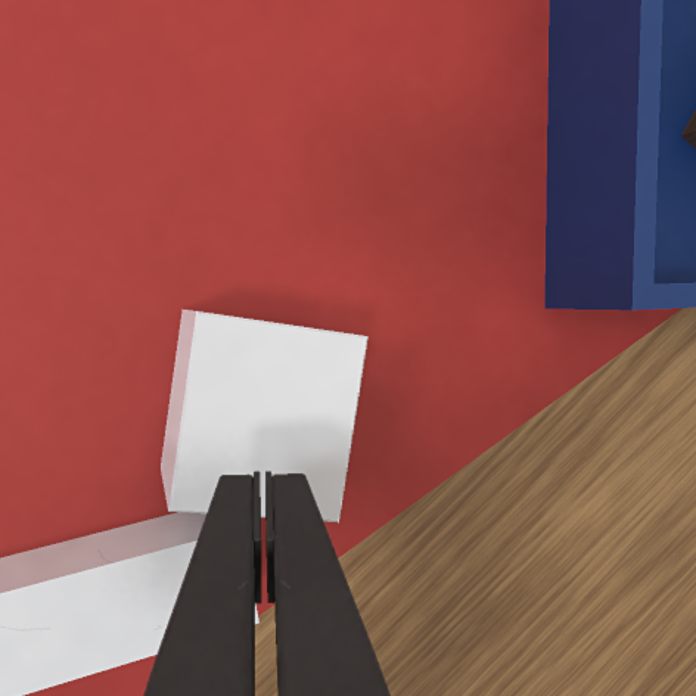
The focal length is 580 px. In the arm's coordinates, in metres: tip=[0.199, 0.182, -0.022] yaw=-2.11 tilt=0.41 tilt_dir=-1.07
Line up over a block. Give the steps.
Block: at (260, 407)
Going straight down, the gripper lands at: (241, 468)
Gap right in the picture ≈ 0.005 m
Gap up in the picture ≈ 0.016 m
Picture right, in the arm's axes = (cos(yaw), sin(yaw)) = (cos(-2.11), sin(-2.11)) = (-0.513, -0.858)
Picture up, in the arm's axes = (-sin(yaw), cos(yaw)) = (0.858, -0.513)
Move = gap right × picture right + gap up × picture up = 0.005 × (-0.513, -0.858) + 0.016 × (0.858, -0.513) = (0.011, -0.012) m
Goal = tip + move = (0.199, 0.182) + (0.011, -0.012) = (0.210, 0.170) m
Length of the move = √(0.011² + (-0.012)²) = 0.016 m
Lined up before the move (within 0.02 m)? 0.016 < 0.02, so yes
